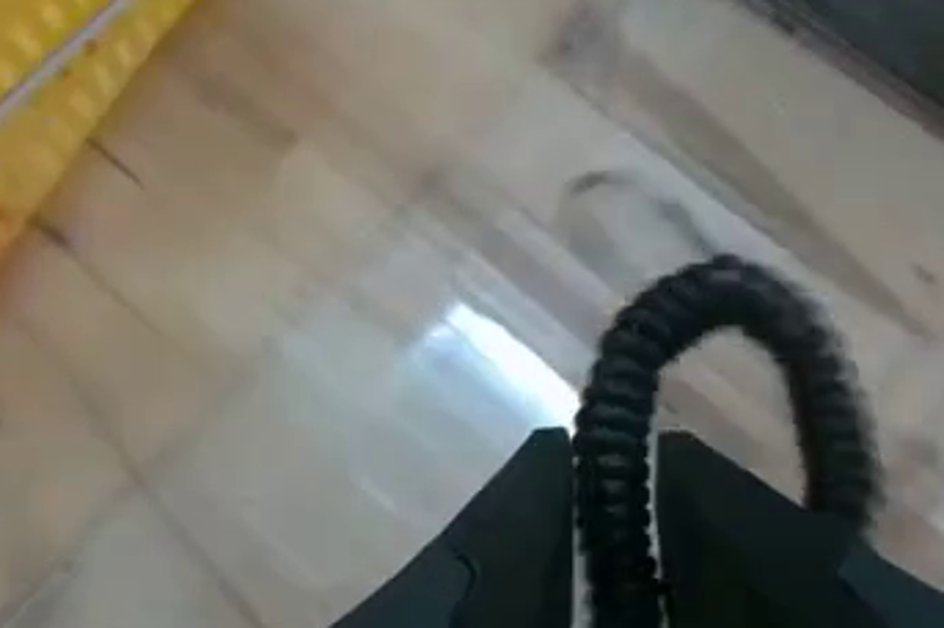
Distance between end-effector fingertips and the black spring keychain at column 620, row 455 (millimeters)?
12 mm
